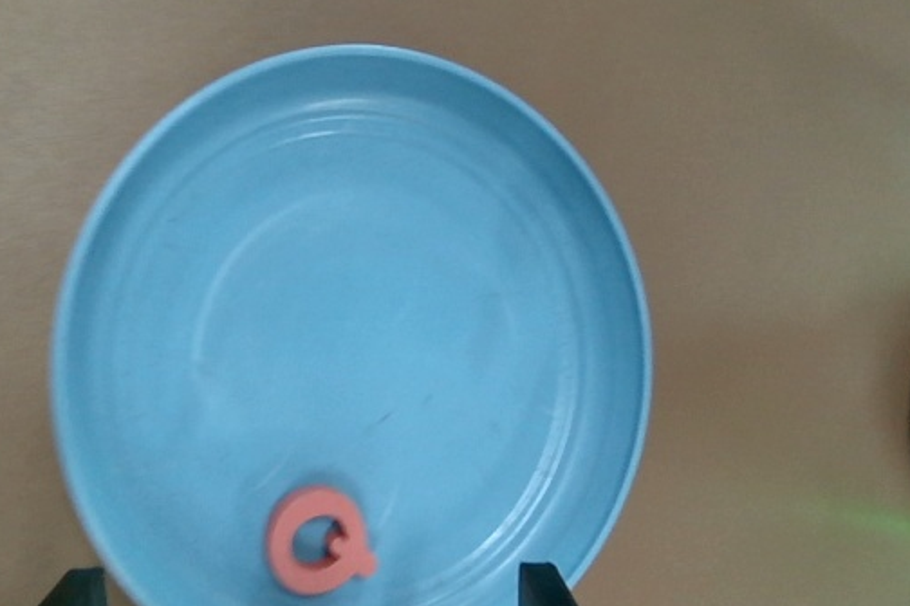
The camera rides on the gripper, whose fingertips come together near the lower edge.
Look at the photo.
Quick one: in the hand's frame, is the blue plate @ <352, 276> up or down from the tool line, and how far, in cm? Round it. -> Move 7 centimetres up.
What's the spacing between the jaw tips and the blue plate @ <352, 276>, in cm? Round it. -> Distance is 10 centimetres.
